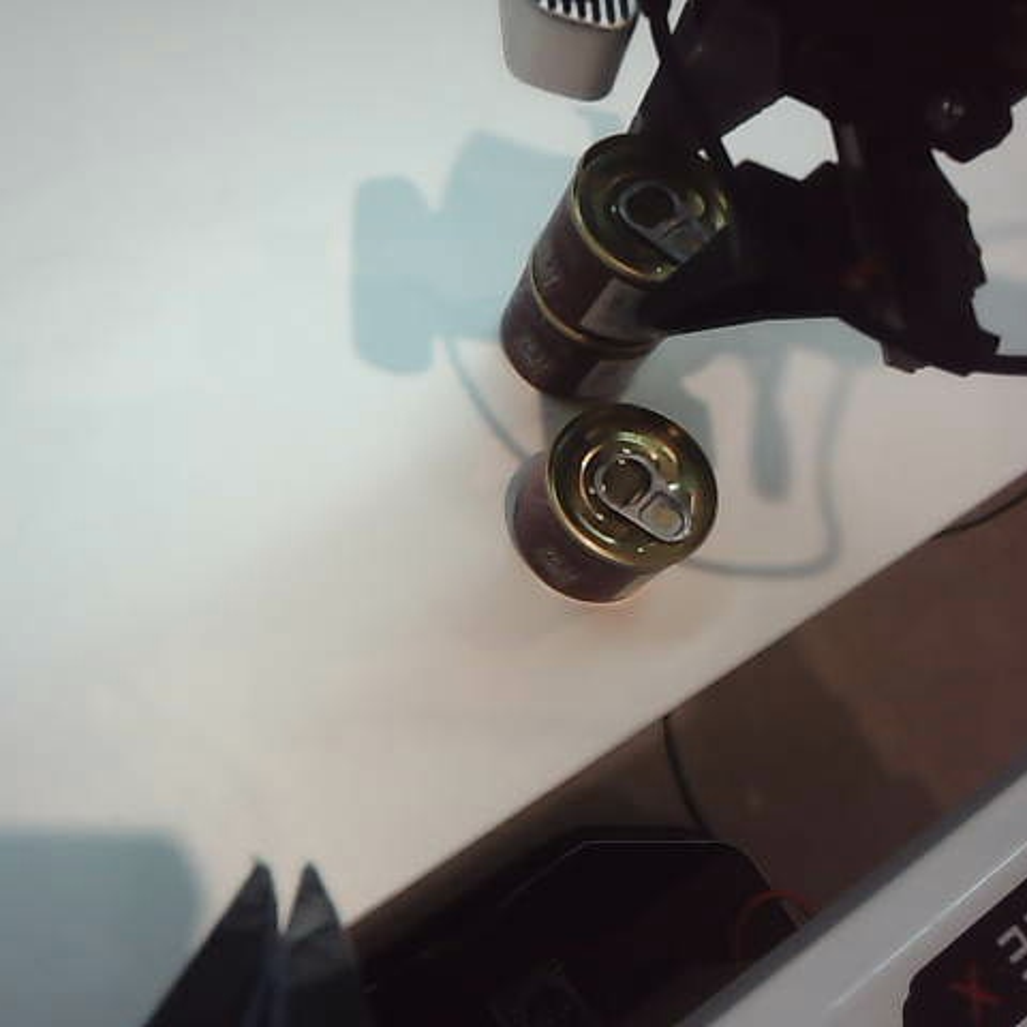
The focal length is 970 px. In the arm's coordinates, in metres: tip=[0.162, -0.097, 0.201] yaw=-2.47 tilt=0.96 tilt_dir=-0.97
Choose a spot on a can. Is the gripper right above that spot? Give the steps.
Can: at (612, 503)
Where the gripper would land: (263, 959)
Gap right in the picture ≈ 0.094 m
Gap up in the picture ≈ 0.125 m
Picture right, in the arm's axes = (cos(yaw), sin(yaw)) = (cos(-2.47), sin(-2.47)) = (-0.783, -0.622)
Picture up, in the arm's axes = (-sin(yaw), cos(yaw)) = (0.622, -0.783)
Move = gap right * picture right + gap up * picture up = 0.094 * (-0.783, -0.622) + 0.125 * (0.622, -0.783) = (0.004, -0.156) m
Target = tip + move = (0.162, -0.097) + (0.004, -0.156) = (0.166, -0.253) m
Length of the move = sqrt(0.004^2 + (-0.156)^2) = 0.156 m
Lined up (within 0.02 m)? 0.156 >= 0.02, so no
